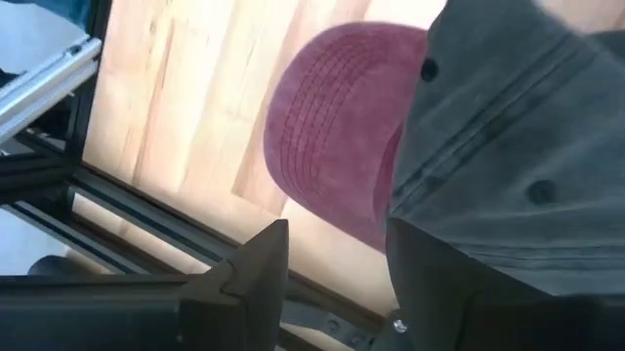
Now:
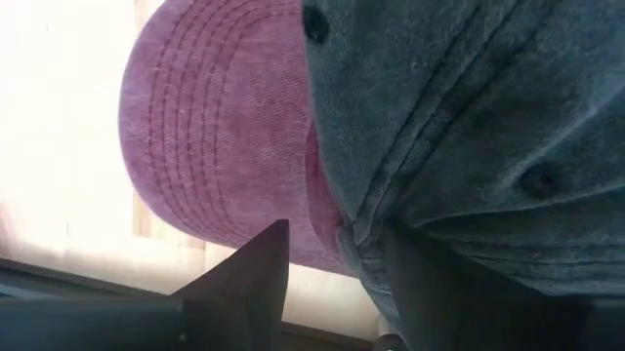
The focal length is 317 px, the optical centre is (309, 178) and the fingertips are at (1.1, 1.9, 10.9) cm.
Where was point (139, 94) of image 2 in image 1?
[291, 85]
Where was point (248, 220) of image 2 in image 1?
[330, 184]
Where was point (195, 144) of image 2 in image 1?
[316, 125]
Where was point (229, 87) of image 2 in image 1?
[349, 96]
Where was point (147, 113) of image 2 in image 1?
[293, 98]
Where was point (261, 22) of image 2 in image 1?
[380, 63]
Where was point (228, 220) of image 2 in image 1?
[316, 181]
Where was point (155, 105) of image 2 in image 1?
[299, 95]
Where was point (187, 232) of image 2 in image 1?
[280, 185]
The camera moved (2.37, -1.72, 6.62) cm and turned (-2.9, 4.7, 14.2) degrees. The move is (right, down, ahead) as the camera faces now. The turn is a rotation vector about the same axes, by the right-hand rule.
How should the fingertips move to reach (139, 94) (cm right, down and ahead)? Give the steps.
Same point in image 1: (291, 85)
Lens distortion: small
Without the rotation = (291, 85) rotated by (2.9, -4.7, -14.2) degrees = (240, 77)
Parallax in x = 240 - 139 = 101 px
Pixels from centre = 240 - 309 = -69 px
Depth = (focal length · move right - pixels from centre · move ahead) / parallax = (317 · 2.37 - (-69) · 6.62) / 101 = (751.29 - (-456.78)) / 101 = 1208.07 / 101 = 12.0 cm
Right of the camera = (x - centre x) · depth / focal length = (139 - 309) · 12.0 / 317 = -6.4 cm
Down from the camera = (y - centre y) · depth / focal length = (94 - 178) · 12.0 / 317 = -3.2 cm
Offset = (right, down, depth) - fingertips = (-6.4, -3.2, 12.0) - (1.1, 1.9, 10.9) = (-7.5, -5.1, 1.1) cm
Would closing now pinch that exact spot? no
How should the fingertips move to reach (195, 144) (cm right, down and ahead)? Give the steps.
Same point in image 1: (316, 125)
Lens distortion: small
Without the rotation = (316, 125) rotated by (2.9, -4.7, -14.2) degrees = (275, 111)
Parallax in x = 275 - 195 = 80 px
Pixels from centre = 275 - 309 = -34 px
Depth = (focal length · move right - pixels from centre · move ahead) / parallax = (317 · 2.37 - (-34) · 6.62) / 80 = (751.29 - (-225.08)) / 80 = 976.37 / 80 = 12.2 cm
Right of the camera = (x - centre x) · depth / focal length = (195 - 309) · 12.2 / 317 = -4.4 cm
Down from the camera = (y - centre y) · depth / focal length = (144 - 178) · 12.2 / 317 = -1.3 cm
Offset = (right, down, depth) - fingertips = (-4.4, -1.3, 12.2) - (1.1, 1.9, 10.9) = (-5.5, -3.2, 1.3) cm
Would closing now pinch that exact spot? no
